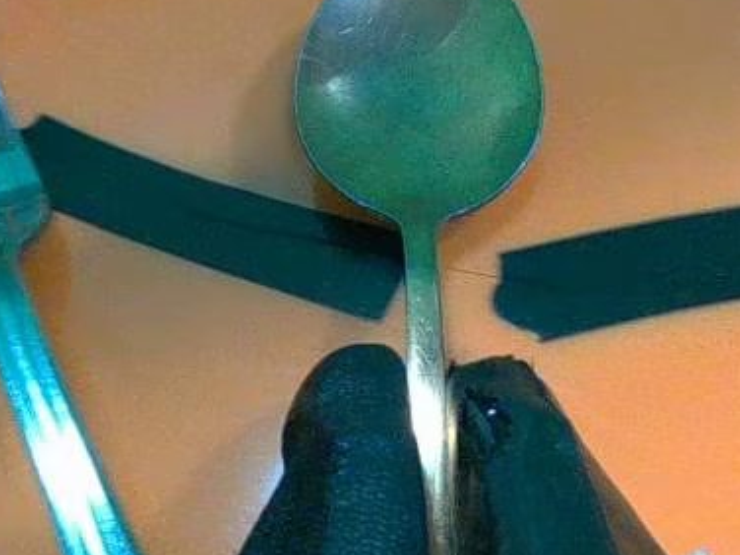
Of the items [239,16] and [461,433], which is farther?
[239,16]

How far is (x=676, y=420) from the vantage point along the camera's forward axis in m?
0.112

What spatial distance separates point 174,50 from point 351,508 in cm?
10.2

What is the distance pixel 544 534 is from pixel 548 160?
0.083 meters

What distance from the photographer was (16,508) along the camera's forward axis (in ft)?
0.337

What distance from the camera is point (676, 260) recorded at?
12.5 cm

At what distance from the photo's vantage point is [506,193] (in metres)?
0.128

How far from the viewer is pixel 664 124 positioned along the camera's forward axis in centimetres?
13.5

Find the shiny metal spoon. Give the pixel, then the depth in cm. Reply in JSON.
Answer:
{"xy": [418, 79], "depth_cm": 12.0}

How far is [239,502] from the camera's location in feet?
0.343

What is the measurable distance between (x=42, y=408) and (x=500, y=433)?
0.066 m

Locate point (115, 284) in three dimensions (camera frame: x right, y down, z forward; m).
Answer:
(-0.039, 0.001, 0.123)

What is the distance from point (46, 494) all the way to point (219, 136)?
0.208 ft

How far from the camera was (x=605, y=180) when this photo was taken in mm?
132

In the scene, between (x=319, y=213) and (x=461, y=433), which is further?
(x=319, y=213)

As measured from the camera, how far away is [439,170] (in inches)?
4.72

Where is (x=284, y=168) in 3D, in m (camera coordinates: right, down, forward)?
(-0.014, -0.018, 0.132)
